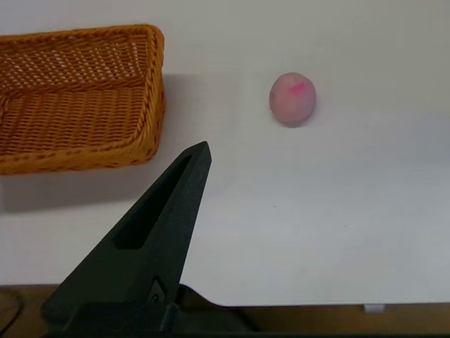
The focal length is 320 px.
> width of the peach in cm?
7.4 centimetres
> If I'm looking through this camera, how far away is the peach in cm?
43.8 centimetres
